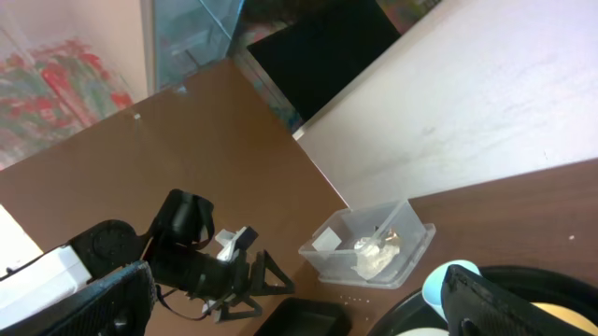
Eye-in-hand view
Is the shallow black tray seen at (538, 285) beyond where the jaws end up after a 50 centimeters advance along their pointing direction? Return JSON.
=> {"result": false}
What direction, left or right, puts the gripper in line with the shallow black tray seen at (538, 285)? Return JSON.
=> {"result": "right"}
